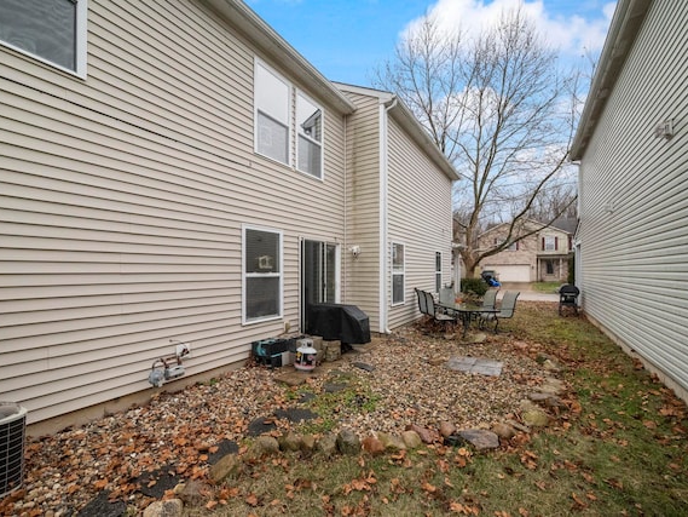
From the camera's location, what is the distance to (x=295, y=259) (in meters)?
6.55

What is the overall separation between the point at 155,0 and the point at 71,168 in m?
2.53

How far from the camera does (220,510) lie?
2.34m

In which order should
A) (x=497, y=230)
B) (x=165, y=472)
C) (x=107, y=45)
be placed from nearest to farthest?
1. (x=165, y=472)
2. (x=107, y=45)
3. (x=497, y=230)

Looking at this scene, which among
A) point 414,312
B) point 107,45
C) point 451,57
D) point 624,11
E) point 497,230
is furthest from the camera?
point 497,230

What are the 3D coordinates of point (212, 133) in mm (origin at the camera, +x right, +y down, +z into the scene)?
(-1938, -1825, 4931)

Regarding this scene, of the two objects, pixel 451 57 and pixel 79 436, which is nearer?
pixel 79 436

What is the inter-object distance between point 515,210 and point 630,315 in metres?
14.4

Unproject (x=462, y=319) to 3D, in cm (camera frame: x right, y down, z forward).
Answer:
(304, 156, 893)

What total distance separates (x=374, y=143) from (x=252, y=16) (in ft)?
12.0

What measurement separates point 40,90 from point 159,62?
1548 millimetres

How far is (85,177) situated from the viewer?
3.44 m

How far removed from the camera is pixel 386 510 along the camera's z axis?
2436 millimetres

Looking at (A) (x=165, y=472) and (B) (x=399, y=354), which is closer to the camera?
(A) (x=165, y=472)

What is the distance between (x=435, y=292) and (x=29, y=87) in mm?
11274

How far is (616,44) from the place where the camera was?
633 centimetres

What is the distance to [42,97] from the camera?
312 cm

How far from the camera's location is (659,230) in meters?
5.22

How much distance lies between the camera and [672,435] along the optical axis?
3.55m

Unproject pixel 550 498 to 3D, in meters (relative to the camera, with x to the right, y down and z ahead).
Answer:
(1.53, 1.78, 2.60)

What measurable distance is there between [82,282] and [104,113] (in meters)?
1.85

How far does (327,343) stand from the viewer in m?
6.04

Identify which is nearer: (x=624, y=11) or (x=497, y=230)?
(x=624, y=11)
